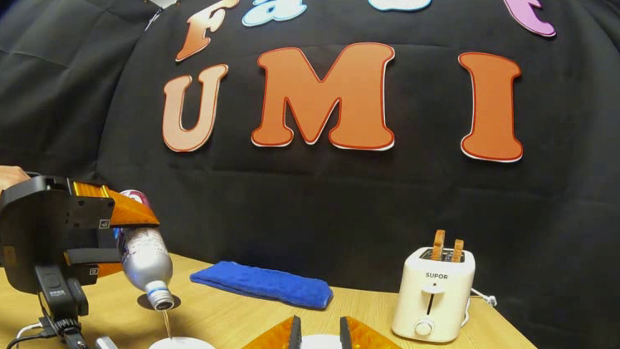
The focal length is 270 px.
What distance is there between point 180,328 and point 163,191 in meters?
0.58

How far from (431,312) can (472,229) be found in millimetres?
267

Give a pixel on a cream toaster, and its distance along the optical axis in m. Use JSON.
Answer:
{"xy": [433, 294], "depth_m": 0.329}

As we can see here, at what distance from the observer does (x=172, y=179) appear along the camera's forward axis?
2.573 feet

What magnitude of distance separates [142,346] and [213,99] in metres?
0.73

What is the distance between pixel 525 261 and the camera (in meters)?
0.43

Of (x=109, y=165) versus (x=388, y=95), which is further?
(x=109, y=165)

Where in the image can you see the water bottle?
(147,262)

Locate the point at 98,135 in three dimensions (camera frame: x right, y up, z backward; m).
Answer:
(-0.925, 0.231, -0.875)

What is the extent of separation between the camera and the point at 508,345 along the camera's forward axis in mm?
255

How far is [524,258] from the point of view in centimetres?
43.8

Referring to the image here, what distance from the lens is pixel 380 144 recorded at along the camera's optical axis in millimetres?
568

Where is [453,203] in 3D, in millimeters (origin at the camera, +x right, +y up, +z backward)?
(314, -66, -514)

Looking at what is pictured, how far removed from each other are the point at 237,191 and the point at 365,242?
1.211ft

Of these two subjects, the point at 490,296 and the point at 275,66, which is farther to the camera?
the point at 275,66

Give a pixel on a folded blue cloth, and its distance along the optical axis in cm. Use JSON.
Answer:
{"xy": [262, 284], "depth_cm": 57.4}

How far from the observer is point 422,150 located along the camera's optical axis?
53.7 cm

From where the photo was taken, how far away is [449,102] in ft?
1.68

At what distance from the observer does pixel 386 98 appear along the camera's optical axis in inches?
22.16
